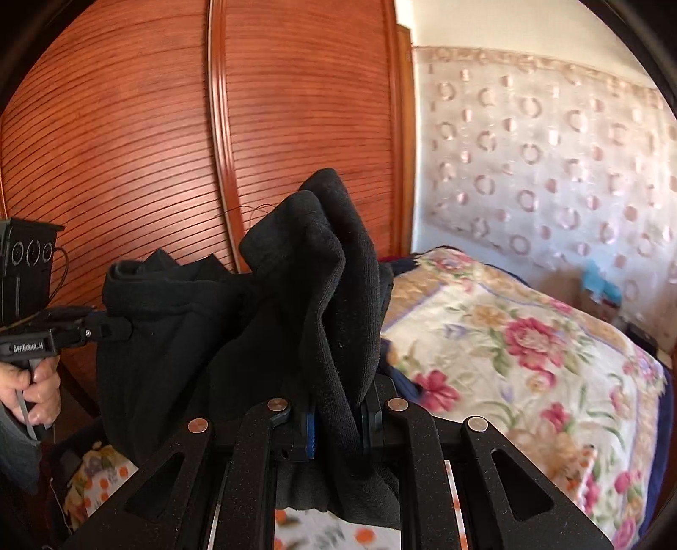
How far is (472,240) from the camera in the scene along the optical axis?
1.660 m

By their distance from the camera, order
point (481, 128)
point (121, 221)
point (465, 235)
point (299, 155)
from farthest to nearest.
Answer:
point (465, 235) → point (481, 128) → point (299, 155) → point (121, 221)

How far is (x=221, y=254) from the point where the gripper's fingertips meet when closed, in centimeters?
75.7

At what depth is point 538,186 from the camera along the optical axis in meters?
1.153

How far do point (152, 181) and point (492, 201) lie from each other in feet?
5.872

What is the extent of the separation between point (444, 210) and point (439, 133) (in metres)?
0.571

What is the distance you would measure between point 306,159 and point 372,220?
0.456 metres

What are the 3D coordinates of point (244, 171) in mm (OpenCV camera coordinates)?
(-268, -334, 678)

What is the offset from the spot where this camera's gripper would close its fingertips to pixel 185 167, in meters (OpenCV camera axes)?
(-0.420, -0.367, 0.456)

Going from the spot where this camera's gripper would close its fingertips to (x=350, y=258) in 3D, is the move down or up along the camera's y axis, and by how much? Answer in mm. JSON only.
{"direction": "up", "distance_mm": 47}

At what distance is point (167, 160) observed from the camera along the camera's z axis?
0.539 meters

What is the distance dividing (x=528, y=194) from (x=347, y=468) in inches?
69.54

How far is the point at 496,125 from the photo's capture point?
1186 mm

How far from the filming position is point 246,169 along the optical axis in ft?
2.221

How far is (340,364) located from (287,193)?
0.803m

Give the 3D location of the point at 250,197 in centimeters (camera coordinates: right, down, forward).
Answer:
(-26.0, -26.6, 72.4)

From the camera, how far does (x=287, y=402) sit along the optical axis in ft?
0.242

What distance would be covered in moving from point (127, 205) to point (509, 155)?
6.161 feet

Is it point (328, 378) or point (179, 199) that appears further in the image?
point (179, 199)

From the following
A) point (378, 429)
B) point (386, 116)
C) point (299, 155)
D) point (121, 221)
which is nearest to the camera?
point (378, 429)

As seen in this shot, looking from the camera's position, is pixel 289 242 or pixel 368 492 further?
pixel 289 242

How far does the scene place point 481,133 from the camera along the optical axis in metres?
1.288

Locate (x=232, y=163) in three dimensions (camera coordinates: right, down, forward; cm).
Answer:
(-29.7, -34.9, 64.1)

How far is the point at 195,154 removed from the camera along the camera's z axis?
0.586m

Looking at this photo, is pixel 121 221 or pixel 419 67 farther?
pixel 419 67

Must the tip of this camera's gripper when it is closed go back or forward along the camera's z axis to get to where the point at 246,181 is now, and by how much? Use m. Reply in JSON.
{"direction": "forward", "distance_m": 0.567}

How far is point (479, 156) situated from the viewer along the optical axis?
1.380m
